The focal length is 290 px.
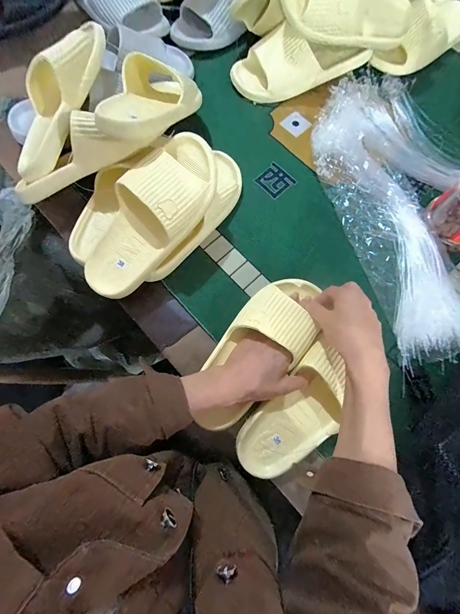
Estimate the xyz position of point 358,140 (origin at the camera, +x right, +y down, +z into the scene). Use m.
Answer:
(0.210, -0.271, 0.476)

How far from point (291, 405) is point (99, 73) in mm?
571

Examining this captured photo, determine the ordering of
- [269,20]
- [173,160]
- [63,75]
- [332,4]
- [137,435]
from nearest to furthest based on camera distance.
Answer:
[137,435] < [173,160] < [63,75] < [332,4] < [269,20]

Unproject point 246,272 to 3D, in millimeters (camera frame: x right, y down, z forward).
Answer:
(26, -55, 462)

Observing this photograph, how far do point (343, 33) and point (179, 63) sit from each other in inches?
11.76

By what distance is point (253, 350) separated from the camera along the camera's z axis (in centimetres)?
38.4

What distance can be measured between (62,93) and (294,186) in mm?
377

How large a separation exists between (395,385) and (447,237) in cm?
24.5

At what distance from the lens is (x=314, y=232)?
18.91 inches

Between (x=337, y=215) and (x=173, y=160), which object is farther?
(x=337, y=215)

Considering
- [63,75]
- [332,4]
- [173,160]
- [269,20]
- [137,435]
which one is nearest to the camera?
[137,435]

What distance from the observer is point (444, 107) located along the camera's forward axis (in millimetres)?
556

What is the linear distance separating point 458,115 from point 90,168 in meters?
0.667

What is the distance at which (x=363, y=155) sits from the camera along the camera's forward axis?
0.482 meters

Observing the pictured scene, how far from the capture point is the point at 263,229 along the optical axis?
48.4cm

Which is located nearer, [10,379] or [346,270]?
[346,270]

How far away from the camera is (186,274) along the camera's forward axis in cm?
46.0

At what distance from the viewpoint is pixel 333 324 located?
34.3cm

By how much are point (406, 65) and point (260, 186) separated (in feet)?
1.272

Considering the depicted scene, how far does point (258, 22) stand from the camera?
54.3 centimetres

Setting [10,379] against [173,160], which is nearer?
[173,160]

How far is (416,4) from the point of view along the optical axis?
1.683 ft

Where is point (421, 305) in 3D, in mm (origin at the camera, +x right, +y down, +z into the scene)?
(280, -2, 428)
